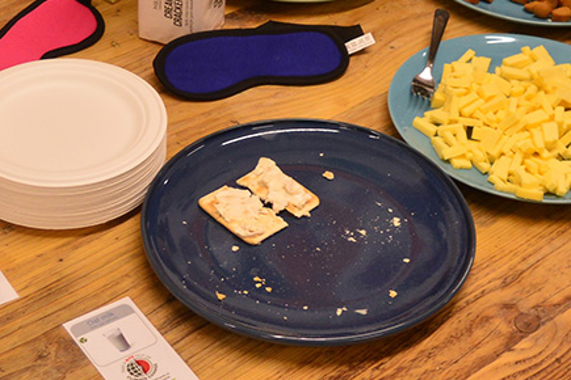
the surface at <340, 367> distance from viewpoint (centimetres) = 112.0
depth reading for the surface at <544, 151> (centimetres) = 127.9
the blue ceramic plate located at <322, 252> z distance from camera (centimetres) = 118.4
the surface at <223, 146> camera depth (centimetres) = 126.5
